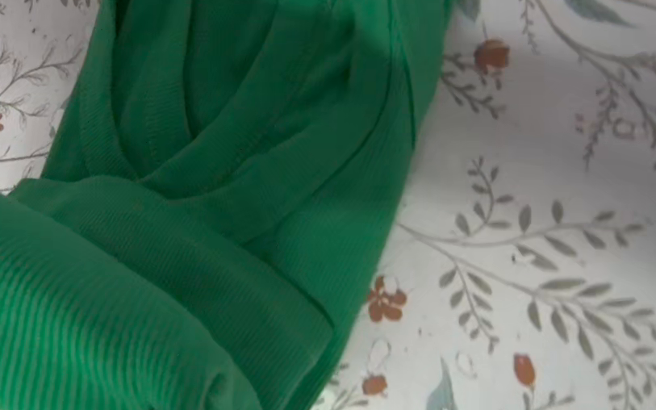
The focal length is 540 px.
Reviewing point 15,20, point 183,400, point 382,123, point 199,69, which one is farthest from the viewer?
point 15,20

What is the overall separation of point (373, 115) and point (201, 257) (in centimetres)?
8.1

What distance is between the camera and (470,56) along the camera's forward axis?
221mm

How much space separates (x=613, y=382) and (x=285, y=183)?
0.387 feet

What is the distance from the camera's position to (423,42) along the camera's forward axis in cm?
20.9

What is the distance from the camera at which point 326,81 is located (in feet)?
0.73

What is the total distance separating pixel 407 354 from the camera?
221 millimetres

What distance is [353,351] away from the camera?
0.23 m

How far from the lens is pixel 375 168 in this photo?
212 mm

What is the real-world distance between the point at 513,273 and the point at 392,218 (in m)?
0.04

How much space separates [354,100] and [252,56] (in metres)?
0.05

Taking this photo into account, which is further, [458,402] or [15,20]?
[15,20]

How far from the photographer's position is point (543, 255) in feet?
0.70

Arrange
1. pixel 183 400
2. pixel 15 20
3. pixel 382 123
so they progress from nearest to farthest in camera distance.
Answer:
pixel 183 400, pixel 382 123, pixel 15 20

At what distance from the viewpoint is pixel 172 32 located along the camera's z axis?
236 millimetres

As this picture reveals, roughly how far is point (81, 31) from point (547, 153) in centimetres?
21.7

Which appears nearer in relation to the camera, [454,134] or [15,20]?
[454,134]

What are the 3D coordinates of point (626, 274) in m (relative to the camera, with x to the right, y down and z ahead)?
(0.090, 0.019, 0.209)

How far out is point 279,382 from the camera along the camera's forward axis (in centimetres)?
18.7

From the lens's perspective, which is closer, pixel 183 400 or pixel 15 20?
pixel 183 400

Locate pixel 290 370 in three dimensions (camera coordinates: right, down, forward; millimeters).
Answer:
(-14, 51, 193)

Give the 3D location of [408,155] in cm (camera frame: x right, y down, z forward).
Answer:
(2.7, -1.8, 21.3)
